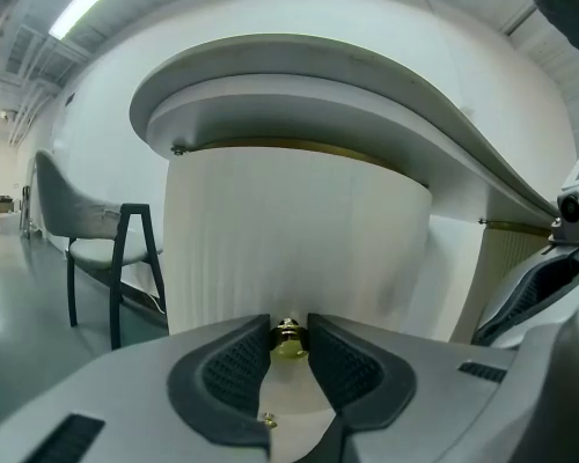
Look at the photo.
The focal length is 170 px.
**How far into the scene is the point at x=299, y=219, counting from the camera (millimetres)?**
106 mm

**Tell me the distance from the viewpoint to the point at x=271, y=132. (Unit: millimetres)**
133 mm

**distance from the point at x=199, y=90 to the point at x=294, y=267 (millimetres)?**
142 mm

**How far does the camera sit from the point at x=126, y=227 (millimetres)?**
473 mm

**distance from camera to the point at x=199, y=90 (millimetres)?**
97 mm

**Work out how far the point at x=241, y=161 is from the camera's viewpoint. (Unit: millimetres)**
106 mm

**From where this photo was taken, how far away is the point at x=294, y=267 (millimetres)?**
109 mm

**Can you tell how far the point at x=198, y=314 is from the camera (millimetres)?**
119 mm

